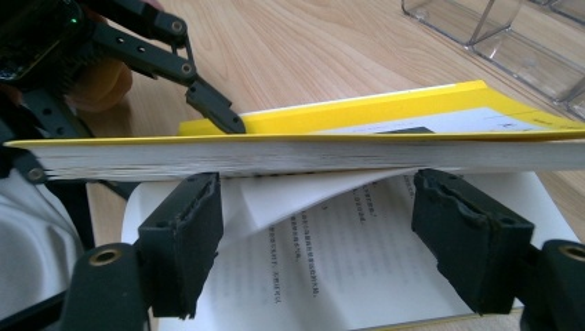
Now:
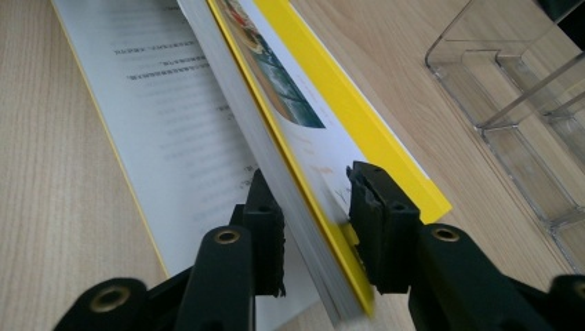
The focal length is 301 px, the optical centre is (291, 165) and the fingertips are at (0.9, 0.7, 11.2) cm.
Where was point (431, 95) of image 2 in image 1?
[417, 37]
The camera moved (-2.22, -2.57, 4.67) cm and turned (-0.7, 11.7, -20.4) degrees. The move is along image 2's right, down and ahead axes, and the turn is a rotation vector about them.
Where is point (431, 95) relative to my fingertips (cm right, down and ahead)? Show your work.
Same point in image 1: (417, 37)
Lens distortion: small
With the camera's turn undone = (417, 37) rotated by (0.7, -11.7, 20.4) degrees = (385, 80)
Disparity in x = 385 - 431 = -46 px
Pixels from centre = 385 - 291 = 94 px
Depth = (focal length · move right - pixels from centre · move ahead) / disparity = (301 · (-2.22) - 94 · 4.67) / (-46) = (-668.22 - 438.98) / (-46) = -1107.2 / (-46) = 24.1 cm
Right of the camera = (x - centre x) · depth / focal length = (431 - 291) · 24.1 / 301 = 11.2 cm
Down from the camera = (y - centre y) · depth / focal length = (95 - 165) · 24.1 / 301 = -5.6 cm
From the fingertips = (right, down, depth) - fingertips = (11.2, -5.6, 24.1) - (0.9, 0.7, 11.2) = (10.3, -6.3, 12.9) cm
Between the fingers? no
